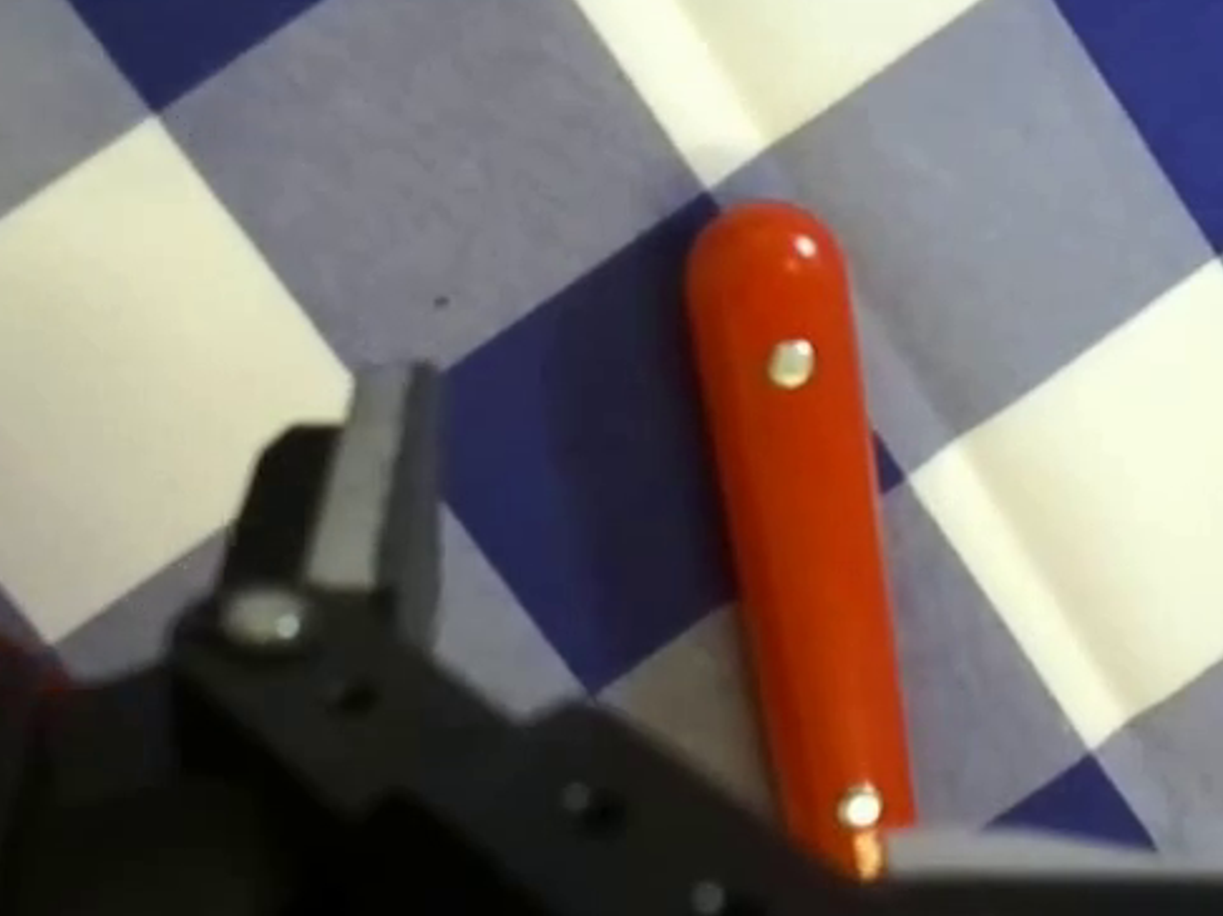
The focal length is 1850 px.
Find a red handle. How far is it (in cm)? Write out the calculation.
Location: (771, 295)
Edge pixels: (734, 550), (876, 530)
Apparent size = sqrt((876 - 734)^2 + (550 - 530)^2) = 143 px
Real size ≈ 1.5 cm
Depth = focal length * real size / apparent size = 1850 * 1.5 / 143 = 19.4 cm
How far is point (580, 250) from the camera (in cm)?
20.0
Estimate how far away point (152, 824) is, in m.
0.112
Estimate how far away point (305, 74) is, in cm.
19.4
